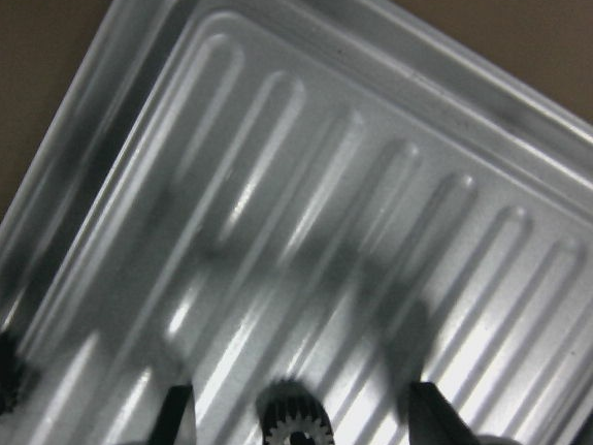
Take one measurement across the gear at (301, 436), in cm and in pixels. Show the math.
Real span ≈ 2.0 cm
Endpoints: (263, 436), (332, 436)
Span in the image = 332 - 263 = 69 px
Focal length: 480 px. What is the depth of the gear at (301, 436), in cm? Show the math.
Distance = focal length * real span / span in the image = 480 * 2.0 / 69 = 13.9 cm
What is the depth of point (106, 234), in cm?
14.4
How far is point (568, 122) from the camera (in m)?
0.142
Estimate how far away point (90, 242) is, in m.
0.144
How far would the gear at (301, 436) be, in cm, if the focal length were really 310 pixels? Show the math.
Distance = focal length * real span / span in the image = 310 * 2.0 / 69 = 9.0 cm
